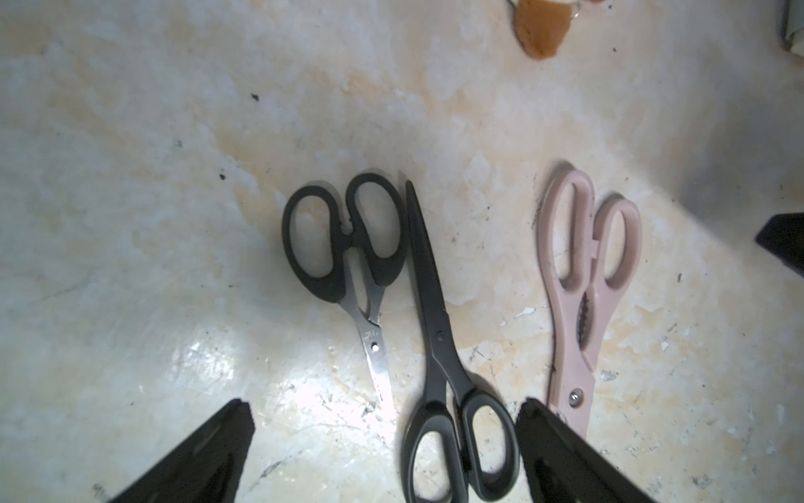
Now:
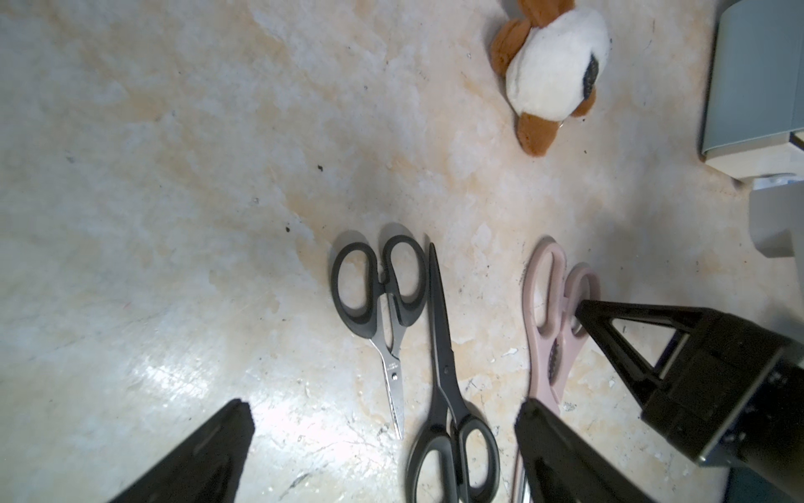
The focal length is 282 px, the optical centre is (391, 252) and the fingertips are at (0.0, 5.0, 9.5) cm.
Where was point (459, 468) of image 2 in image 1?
[465, 452]
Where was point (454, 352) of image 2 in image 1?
[449, 316]
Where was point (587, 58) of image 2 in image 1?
out of view
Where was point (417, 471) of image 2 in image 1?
[411, 456]
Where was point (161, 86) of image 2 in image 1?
[42, 9]
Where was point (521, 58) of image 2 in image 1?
out of view
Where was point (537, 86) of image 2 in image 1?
out of view
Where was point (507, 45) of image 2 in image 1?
out of view
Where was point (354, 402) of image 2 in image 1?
[329, 378]
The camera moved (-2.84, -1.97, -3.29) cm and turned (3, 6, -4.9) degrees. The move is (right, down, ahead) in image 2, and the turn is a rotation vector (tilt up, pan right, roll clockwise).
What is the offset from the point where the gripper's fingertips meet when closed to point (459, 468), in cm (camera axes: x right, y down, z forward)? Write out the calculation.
In image 1: (465, 452)
Lens distortion: small
Corrected for the turn = (465, 452) rotated by (-3, -6, 4.9) degrees = (418, 475)
Shift in x = 418 - 459 = -41 px
Pixels from centre = 418 - 391 = 27 px
Depth = (focal length × move right - pixels from centre × move ahead) / shift = (282 × (-2.84) - 27 × (-3.29)) / (-41) = (-800.88 - (-88.83)) / (-41) = -712.05 / (-41) = 17.4 cm
Right of the camera ≈ 4.2 cm
Down from the camera ≈ 12.6 cm
From the fingertips = (right, down, depth) - fingertips = (4.2, 12.6, 17.4) - (0.0, 5.0, 9.5) = (4.2, 7.6, 7.9) cm
Between the fingers? no
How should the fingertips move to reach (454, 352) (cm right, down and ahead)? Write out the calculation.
In image 1: (449, 316)
Lens distortion: small
Corrected for the turn = (449, 316) rotated by (-3, -6, 4.9) degrees = (413, 334)
Shift in x = 413 - 454 = -41 px
Pixels from centre = 413 - 391 = 22 px
Depth = (focal length × move right - pixels from centre × move ahead) / shift = (282 × (-2.84) - 22 × (-3.29)) / (-41) = (-800.88 - (-72.38)) / (-41) = -728.5 / (-41) = 17.8 cm
Right of the camera ≈ 4.0 cm
Down from the camera ≈ 6.0 cm
From the fingertips = (right, down, depth) - fingertips = (4.0, 6.0, 17.8) - (0.0, 5.0, 9.5) = (4.0, 1.0, 8.3) cm
Between the fingers? no
